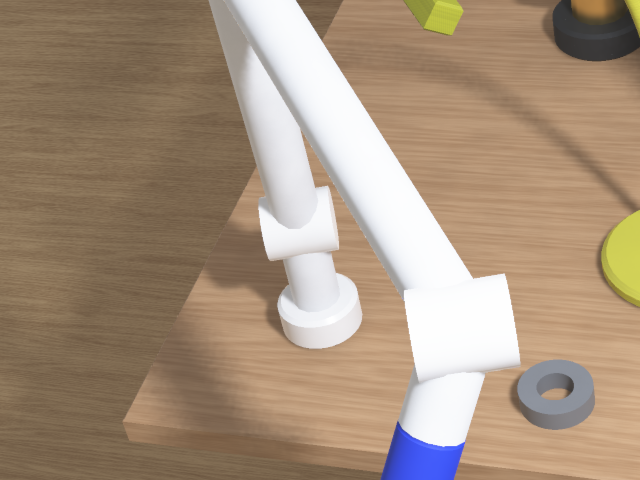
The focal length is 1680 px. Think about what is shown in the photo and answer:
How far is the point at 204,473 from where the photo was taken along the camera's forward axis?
2664 millimetres

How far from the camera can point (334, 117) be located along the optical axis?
3.606 ft

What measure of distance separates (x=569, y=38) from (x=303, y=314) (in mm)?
482

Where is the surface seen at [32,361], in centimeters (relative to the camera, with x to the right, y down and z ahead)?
(-50.4, 21.3, 293.8)

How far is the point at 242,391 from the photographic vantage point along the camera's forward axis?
59.73 inches

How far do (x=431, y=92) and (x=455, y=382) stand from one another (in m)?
0.84

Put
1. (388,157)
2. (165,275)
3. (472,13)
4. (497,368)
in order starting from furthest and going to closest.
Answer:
(165,275), (472,13), (388,157), (497,368)

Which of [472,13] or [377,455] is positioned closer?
[377,455]

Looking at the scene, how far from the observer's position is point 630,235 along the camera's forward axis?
1.56m

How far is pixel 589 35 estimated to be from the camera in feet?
5.85

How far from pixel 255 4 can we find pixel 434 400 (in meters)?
0.32

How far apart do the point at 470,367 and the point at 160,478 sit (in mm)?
1731

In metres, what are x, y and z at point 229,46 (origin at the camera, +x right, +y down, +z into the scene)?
(-0.070, -0.150, 1.297)

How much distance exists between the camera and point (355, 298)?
1.54 m

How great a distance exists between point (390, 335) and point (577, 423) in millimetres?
208

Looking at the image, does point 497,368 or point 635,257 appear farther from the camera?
point 635,257

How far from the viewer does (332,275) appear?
4.976 ft

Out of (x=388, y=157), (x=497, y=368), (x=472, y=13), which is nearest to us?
(x=497, y=368)

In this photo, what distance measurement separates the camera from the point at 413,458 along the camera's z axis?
3.381 ft

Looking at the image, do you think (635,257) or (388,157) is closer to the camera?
(388,157)

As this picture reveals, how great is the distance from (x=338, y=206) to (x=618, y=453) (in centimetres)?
43.8

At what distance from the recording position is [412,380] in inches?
40.47

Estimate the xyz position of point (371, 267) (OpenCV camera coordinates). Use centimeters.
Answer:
(5.0, 2.6, 161.4)
